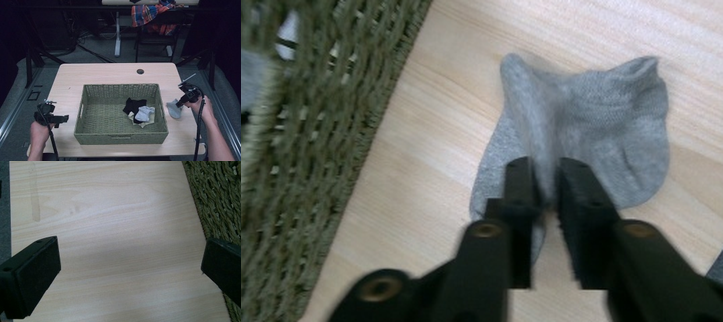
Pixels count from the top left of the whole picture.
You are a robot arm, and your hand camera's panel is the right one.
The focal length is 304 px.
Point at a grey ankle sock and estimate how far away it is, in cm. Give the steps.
Position in the image: (585, 129)
Edge pixels: (492, 136), (666, 136)
Span in pixels = 666 − 492 = 174 px
Real span ≈ 8.1 cm
Depth = focal length × real span ÷ span in pixels = 304 × 8.1 ÷ 174 = 14.2 cm
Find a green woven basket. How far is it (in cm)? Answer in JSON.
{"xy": [307, 102], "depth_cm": 11.9}
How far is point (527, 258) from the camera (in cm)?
7.8
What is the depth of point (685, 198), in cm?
14.6
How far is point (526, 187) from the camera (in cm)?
8.7
